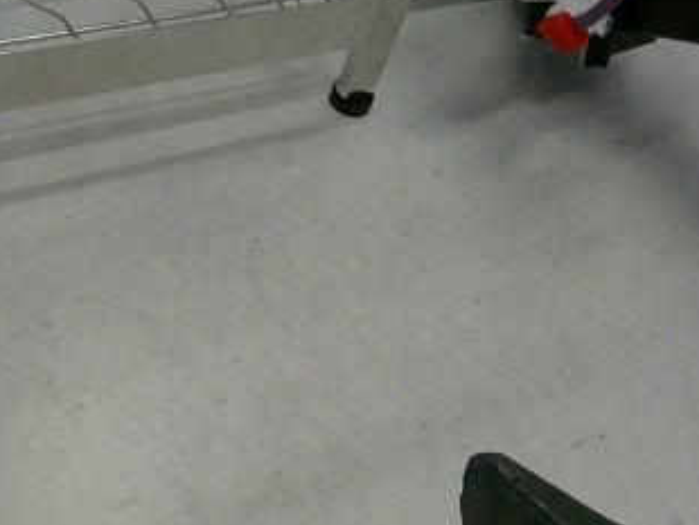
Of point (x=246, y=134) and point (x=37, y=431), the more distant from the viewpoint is point (x=246, y=134).
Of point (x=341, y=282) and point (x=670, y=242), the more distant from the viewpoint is point (x=670, y=242).
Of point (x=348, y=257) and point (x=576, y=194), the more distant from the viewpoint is point (x=576, y=194).
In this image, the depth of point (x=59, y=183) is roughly 0.396 meters.
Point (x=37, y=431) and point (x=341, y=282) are 0.156 meters apart.
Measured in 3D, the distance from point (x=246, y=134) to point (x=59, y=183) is 0.101 meters.
